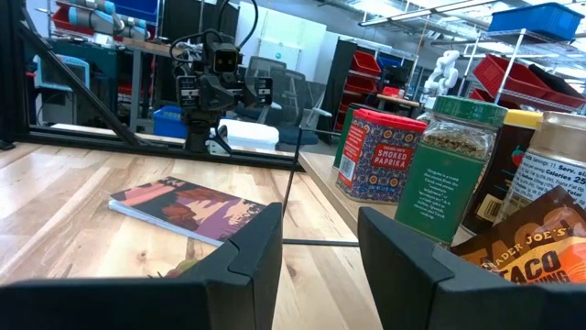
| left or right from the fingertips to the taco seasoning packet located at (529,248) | Right |
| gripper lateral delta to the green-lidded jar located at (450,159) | 9.2 cm right |
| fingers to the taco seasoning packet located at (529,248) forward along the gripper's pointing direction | 5.4 cm |
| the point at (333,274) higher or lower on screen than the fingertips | Lower |
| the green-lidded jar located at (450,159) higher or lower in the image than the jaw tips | Higher |
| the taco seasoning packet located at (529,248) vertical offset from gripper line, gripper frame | 5.4 cm down |
